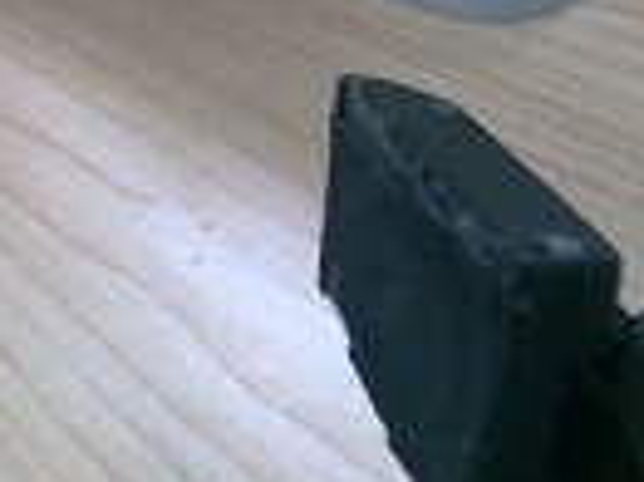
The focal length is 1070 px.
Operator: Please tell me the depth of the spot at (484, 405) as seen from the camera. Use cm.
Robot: 8.4 cm.
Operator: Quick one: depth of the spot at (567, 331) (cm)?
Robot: 8.2 cm.
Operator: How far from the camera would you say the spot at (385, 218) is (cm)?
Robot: 9.6 cm.
